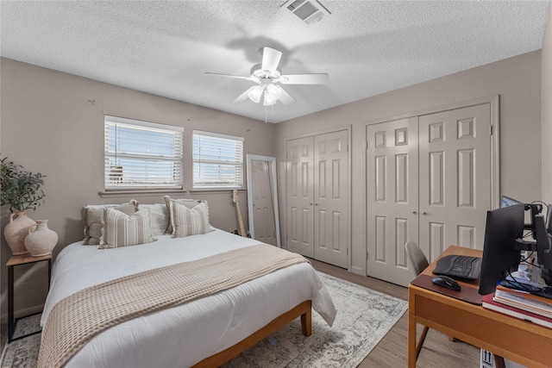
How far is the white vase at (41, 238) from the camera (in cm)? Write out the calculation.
Edge pixels: (41, 219), (41, 256)
True span ≈ 33.3 cm
Span in pixels = 256 - 219 = 37 px
Focal length ≈ 230 px
Depth = focal length × true span / span in pixels = 230 × 33.3 / 37 = 207.0 cm
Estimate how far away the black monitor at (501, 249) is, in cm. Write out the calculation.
Edge pixels: (503, 207), (493, 291)
True span ≈ 36.6 cm
Span in pixels = √((503 - 493)² + (291 - 207)²) = 85 px
Depth = focal length × true span / span in pixels = 230 × 36.6 / 85 = 99.0 cm
